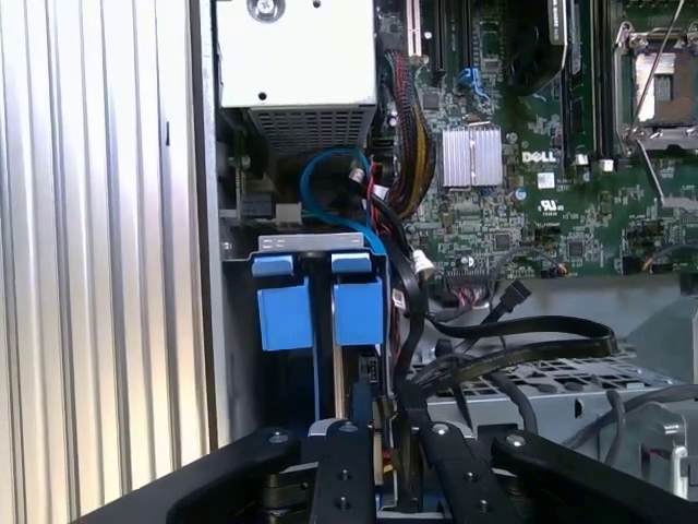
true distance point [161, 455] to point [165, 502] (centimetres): 29.2
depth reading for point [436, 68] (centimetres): 30.7
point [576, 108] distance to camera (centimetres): 31.0
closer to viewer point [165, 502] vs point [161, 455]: point [165, 502]
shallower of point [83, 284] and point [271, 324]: point [271, 324]
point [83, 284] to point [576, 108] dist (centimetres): 38.9
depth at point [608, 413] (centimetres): 23.2
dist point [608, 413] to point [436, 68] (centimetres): 24.7
